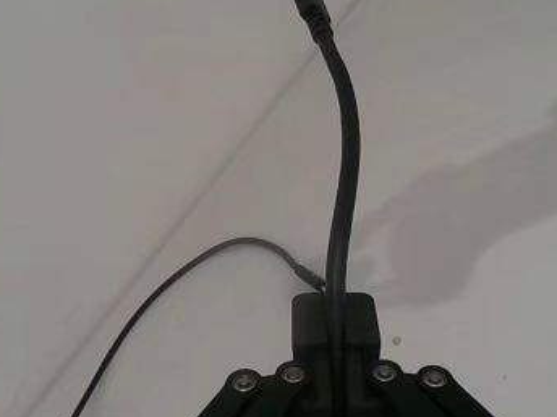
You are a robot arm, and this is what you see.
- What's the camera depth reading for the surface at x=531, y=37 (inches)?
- Maybe 17.9 in.
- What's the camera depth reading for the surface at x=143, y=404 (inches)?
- Maybe 18.8 in.
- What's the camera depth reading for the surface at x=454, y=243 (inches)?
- Maybe 14.3 in.
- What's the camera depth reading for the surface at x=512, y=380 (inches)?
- Maybe 11.0 in.
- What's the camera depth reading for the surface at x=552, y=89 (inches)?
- Maybe 15.6 in.
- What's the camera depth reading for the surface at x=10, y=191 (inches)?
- Maybe 20.6 in.
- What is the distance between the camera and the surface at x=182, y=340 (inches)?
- The surface at x=182, y=340 sits about 19.8 in away.
